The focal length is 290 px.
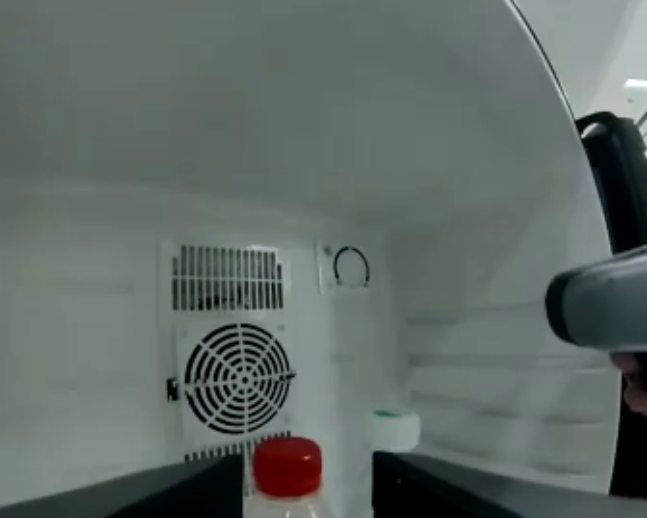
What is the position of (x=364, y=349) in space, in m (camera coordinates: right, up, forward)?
(0.041, -0.088, 0.273)

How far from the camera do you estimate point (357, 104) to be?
0.471 ft

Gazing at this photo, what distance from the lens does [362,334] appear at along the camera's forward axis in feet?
0.907

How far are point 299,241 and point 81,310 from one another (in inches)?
6.92

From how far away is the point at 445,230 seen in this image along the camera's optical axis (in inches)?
10.62

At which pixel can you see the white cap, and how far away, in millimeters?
(393, 428), 143 millimeters

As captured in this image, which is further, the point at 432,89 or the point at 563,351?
the point at 563,351

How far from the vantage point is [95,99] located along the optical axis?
0.107 m

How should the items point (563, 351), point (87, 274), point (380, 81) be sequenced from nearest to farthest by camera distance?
point (380, 81), point (87, 274), point (563, 351)

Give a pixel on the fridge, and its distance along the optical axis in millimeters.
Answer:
[72,193], 159 millimeters

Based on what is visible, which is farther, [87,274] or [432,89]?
[87,274]

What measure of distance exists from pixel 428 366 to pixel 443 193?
0.161 m

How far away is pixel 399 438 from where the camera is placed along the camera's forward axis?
14.1cm

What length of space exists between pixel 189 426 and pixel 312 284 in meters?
0.153

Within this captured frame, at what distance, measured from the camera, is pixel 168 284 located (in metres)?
0.186

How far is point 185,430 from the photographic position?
162 mm

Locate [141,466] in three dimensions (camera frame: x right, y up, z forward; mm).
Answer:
(-121, -132, 140)

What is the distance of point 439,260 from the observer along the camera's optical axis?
0.272 metres

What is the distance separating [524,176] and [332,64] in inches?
6.78
